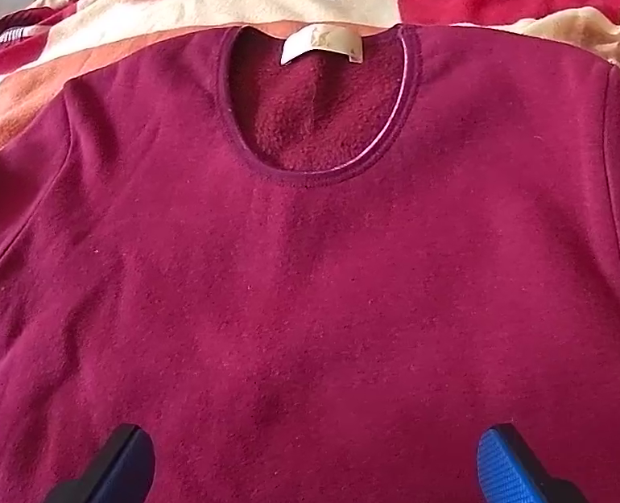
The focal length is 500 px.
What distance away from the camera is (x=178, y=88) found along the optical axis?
0.862 ft

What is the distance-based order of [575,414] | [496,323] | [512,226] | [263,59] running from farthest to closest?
[263,59] > [512,226] > [496,323] > [575,414]

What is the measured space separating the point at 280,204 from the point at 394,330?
0.082 metres

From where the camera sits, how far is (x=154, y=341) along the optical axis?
204 mm

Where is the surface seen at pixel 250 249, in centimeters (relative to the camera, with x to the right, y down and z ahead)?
(-2.7, -0.1, 22.5)

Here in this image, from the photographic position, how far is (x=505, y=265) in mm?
194

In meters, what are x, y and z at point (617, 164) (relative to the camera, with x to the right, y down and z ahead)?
(0.137, -0.042, 0.190)

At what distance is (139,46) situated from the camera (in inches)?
12.61

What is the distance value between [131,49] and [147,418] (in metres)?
0.262

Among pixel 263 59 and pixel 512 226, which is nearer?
pixel 512 226

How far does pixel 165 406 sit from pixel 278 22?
25.2 centimetres

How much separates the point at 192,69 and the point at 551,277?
21.6cm

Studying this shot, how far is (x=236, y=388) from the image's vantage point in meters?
0.187

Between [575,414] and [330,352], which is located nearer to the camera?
[575,414]

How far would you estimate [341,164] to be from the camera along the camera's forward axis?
0.768 ft

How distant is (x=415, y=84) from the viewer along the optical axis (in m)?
0.238

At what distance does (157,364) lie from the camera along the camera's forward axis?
0.197 meters

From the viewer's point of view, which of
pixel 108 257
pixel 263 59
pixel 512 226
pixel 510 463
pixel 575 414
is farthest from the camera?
pixel 263 59

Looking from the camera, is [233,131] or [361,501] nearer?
[361,501]

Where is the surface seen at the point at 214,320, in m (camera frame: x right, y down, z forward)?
(-0.041, 0.029, 0.207)

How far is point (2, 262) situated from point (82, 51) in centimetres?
20.3

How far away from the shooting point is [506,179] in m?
0.214
